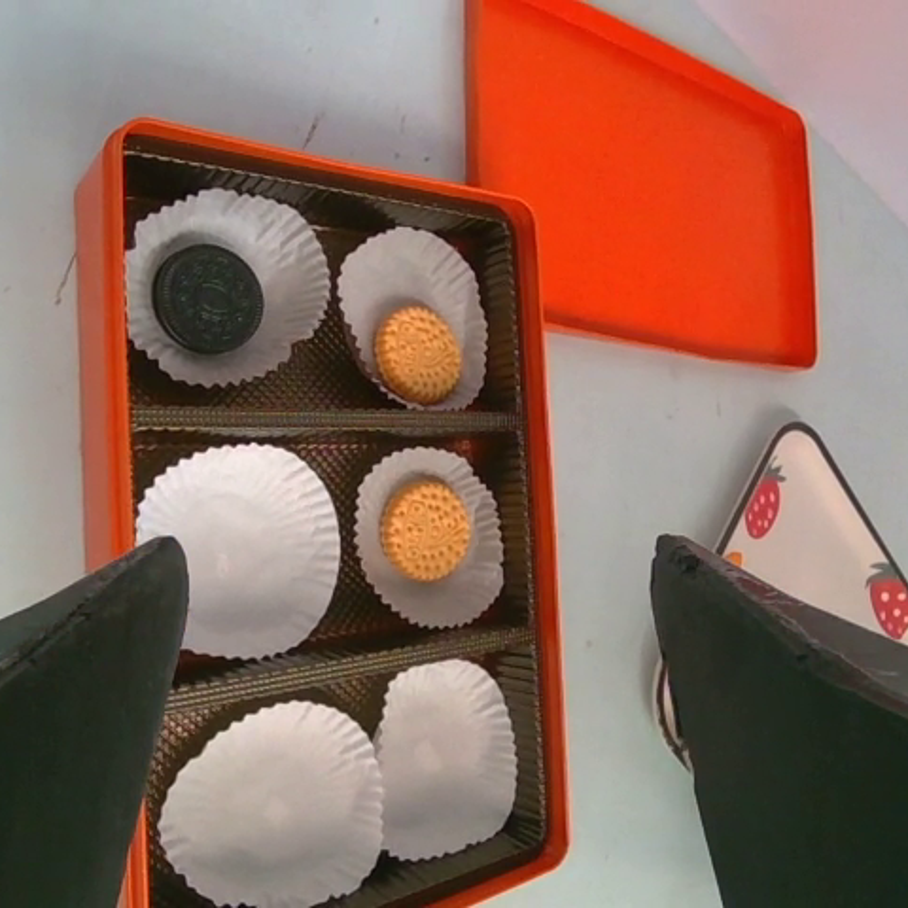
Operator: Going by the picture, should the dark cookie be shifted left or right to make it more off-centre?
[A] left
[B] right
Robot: A
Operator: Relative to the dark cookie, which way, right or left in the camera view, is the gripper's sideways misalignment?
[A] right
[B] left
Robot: A
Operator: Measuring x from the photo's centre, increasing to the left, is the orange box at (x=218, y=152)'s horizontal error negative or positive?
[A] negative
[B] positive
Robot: B
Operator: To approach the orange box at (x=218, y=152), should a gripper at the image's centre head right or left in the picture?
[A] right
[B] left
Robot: B
